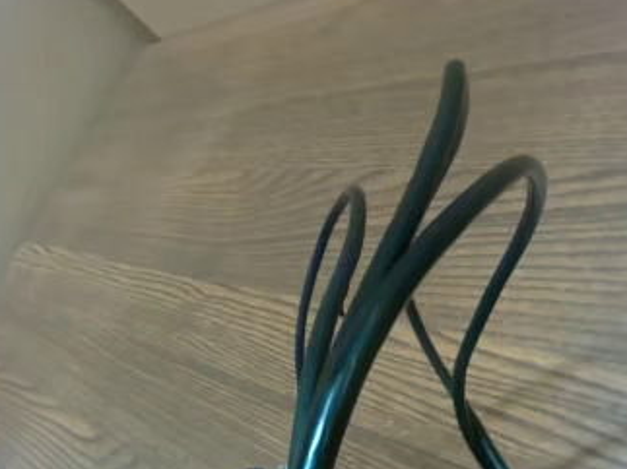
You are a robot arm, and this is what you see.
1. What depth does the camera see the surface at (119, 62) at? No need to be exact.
42 inches
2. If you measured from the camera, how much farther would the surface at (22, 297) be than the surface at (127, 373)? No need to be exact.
10 inches
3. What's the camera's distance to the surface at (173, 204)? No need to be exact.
27 inches
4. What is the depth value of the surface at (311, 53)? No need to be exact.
27 inches
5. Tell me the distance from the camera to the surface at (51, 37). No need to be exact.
39 inches
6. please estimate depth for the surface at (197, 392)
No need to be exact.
20 inches
